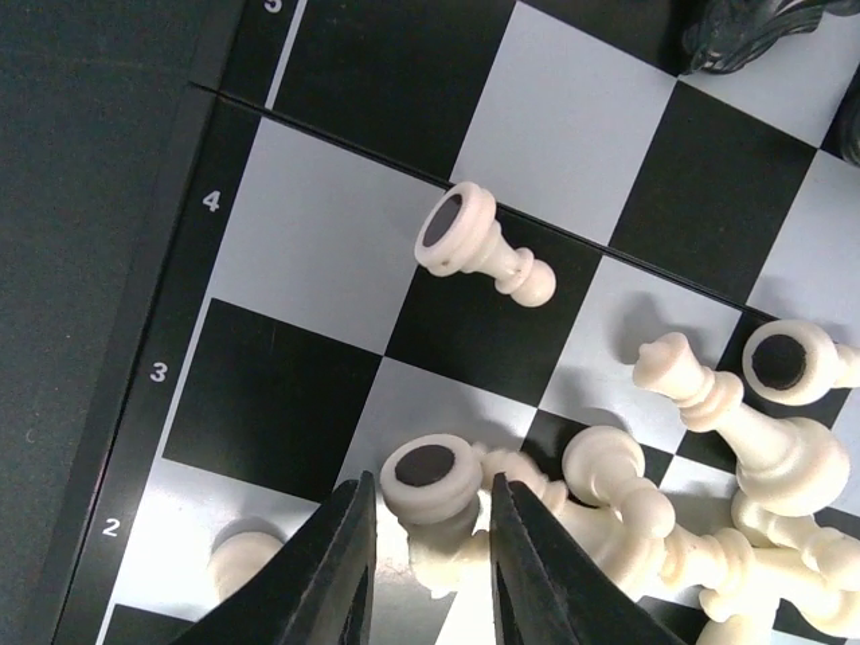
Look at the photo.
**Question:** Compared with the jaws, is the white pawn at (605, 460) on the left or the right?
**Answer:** right

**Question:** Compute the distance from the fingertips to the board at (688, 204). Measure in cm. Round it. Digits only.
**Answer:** 7

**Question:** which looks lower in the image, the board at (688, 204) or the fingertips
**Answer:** the fingertips

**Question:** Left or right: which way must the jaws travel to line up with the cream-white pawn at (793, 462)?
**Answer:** right

